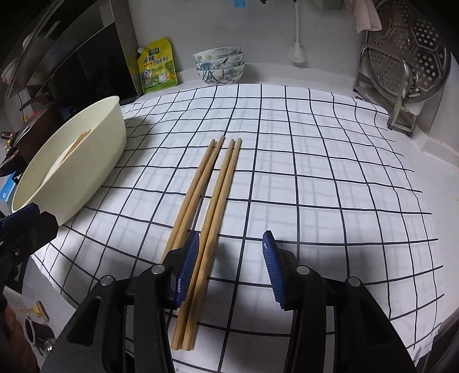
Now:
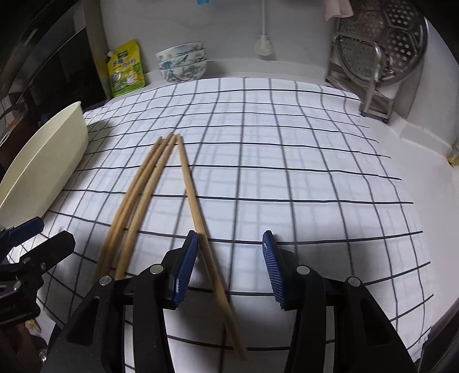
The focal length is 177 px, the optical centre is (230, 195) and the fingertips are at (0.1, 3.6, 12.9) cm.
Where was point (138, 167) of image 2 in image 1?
[196, 169]
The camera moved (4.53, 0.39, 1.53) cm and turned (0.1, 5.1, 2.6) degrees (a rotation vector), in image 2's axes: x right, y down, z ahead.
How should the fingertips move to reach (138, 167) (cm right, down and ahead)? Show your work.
Match in image 1: (196, 169)
Lens distortion: too large to triangulate
Estimated depth ≈ 18.5 cm
Right of the camera ≈ -10.7 cm
Down from the camera ≈ -3.3 cm
Offset = (right, down, depth) - fingertips = (-10.7, -3.3, 18.5) - (0.1, 3.6, 12.9) = (-10.8, -6.9, 5.6) cm
Between the fingers? no
